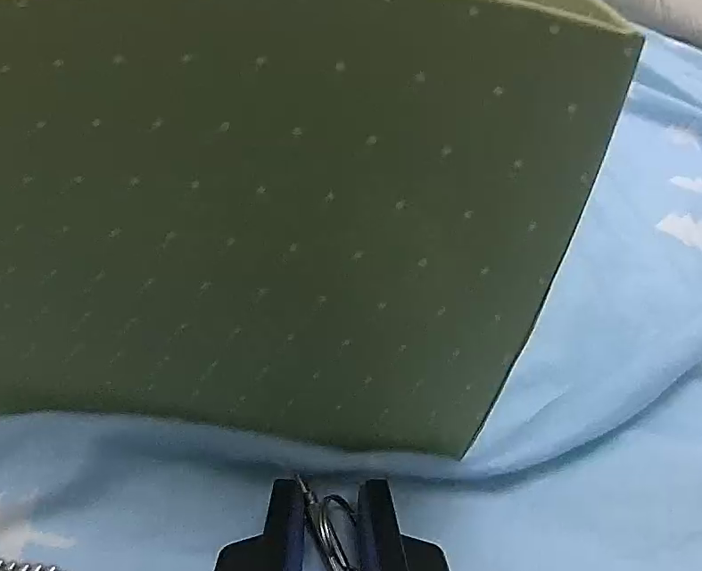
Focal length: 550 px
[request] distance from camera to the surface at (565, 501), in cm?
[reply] 11.9
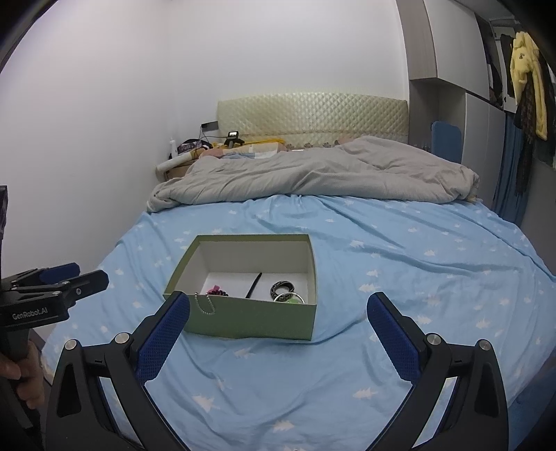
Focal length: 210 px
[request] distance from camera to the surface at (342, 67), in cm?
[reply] 140.0
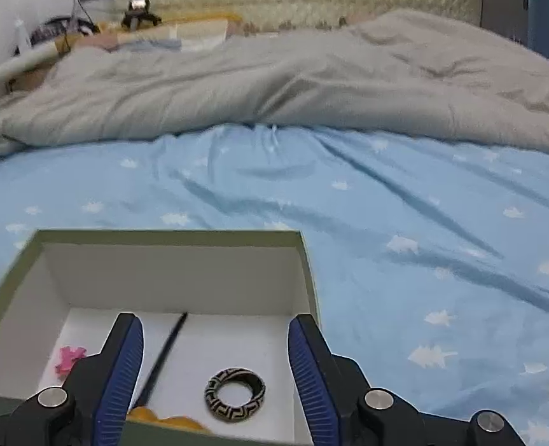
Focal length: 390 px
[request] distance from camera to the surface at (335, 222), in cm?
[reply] 46.8
